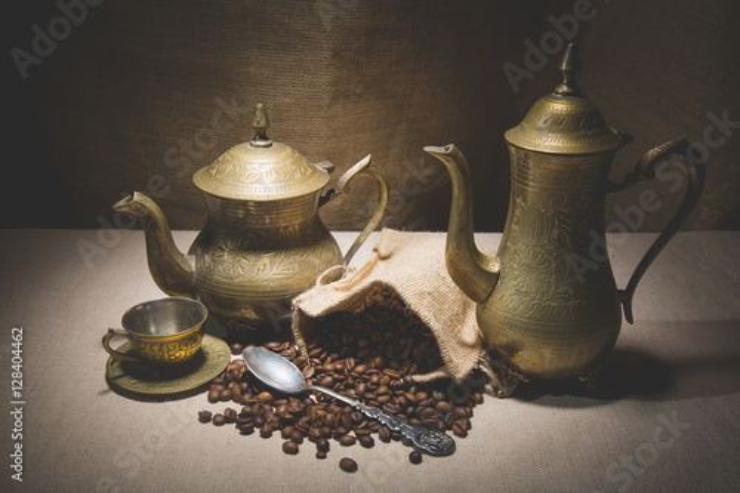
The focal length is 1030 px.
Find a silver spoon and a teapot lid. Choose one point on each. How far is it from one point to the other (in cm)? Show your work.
Silver spoon: at (298, 385), depth ≈ 64.2 cm
Teapot lid: at (261, 169), depth ≈ 66.8 cm
Offset across the image ≈ 13.9 cm
Depth offset = 66.8 − 64.2 = 2.6 cm
Total distance = √(offset across the image² + depth offset²) = √(13.9² + 2.6²) = 14.1 cm
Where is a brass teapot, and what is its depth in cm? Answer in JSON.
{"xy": [552, 239], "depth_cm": 60.7}
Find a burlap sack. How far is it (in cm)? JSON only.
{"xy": [413, 289], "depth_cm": 65.8}
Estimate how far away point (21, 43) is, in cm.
85.4
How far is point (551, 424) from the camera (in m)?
0.63
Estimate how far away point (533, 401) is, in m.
0.65
